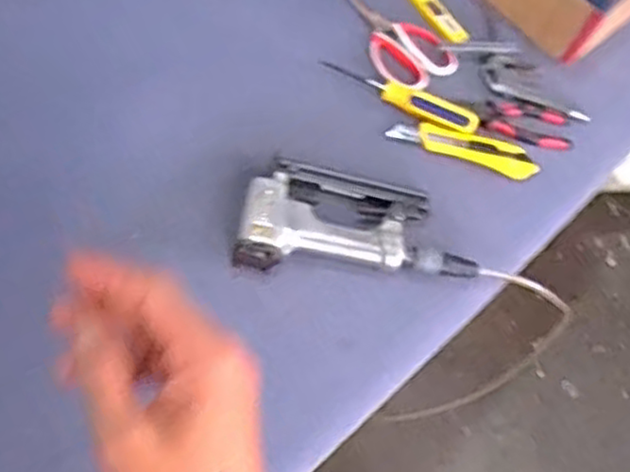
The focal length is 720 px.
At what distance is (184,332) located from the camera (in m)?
0.304

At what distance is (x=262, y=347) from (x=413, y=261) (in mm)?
182

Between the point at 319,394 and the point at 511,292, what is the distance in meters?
0.903

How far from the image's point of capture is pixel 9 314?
69.1cm

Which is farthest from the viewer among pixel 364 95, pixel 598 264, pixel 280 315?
pixel 598 264

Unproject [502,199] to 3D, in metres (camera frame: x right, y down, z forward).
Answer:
(0.213, -0.041, 0.832)

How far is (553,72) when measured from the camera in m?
0.935

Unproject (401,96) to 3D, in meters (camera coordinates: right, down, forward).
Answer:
(0.104, -0.167, 0.874)

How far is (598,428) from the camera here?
1.540 metres

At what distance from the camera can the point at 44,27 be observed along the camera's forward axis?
2.874ft

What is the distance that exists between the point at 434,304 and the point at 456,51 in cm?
35.2

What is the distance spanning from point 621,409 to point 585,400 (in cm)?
8.2

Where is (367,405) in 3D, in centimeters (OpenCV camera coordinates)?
(5.3, 17.0, 72.8)

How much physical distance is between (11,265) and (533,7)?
0.694 metres

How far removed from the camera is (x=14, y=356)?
67.7cm

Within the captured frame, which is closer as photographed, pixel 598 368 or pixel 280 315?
pixel 280 315

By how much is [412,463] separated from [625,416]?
488 millimetres

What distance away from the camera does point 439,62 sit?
0.914 m

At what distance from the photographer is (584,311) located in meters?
1.661

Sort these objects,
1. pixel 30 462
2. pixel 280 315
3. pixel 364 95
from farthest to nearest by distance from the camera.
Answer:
1. pixel 364 95
2. pixel 280 315
3. pixel 30 462

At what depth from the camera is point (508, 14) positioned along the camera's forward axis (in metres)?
0.954

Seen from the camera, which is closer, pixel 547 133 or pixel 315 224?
pixel 315 224

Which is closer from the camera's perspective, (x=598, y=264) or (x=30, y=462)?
(x=30, y=462)
